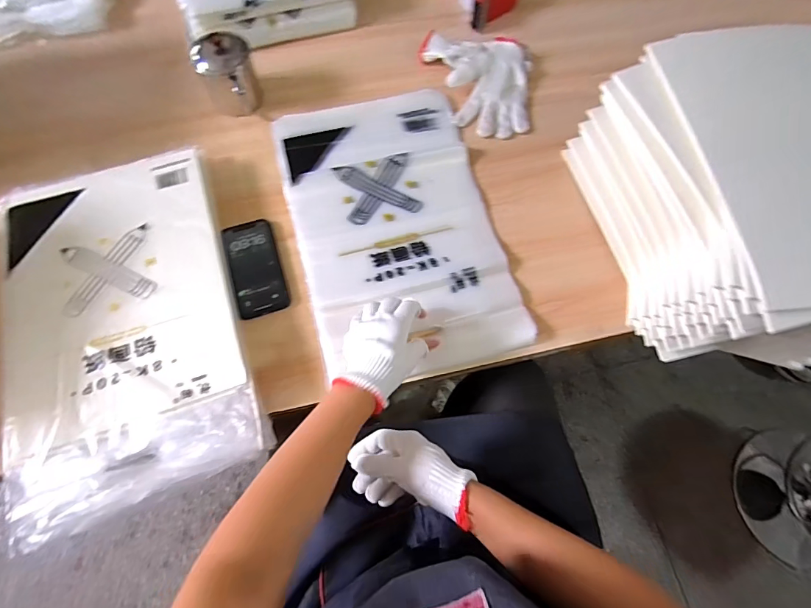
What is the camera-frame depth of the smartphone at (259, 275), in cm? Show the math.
Opposite edges: (242, 223), (266, 314)
Actual size across the view ≈ 13.8 cm
Apparent size = √((266 - 242)² + (314 - 223)²) = 94 px
Focal length ≈ 420 px
Depth = focal length × actual size / apparent size = 420 × 13.8 / 94 = 61.7 cm
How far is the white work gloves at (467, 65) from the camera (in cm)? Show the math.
Opposite edges: (421, 60), (531, 60)
Actual size across the view ≈ 19.5 cm
Apparent size = 531 - 421 = 110 px
Depth = focal length × actual size / apparent size = 420 × 19.5 / 110 = 74.5 cm
